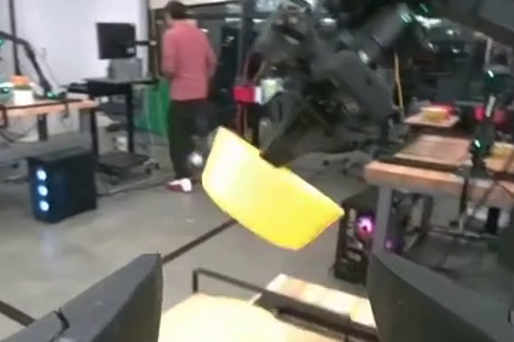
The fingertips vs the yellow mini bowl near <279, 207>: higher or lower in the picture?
Lower.

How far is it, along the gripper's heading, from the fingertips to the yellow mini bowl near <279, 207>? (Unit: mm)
Approximately 230 mm.

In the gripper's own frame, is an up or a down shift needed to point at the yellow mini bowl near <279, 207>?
Down.

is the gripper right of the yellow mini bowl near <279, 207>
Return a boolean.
False

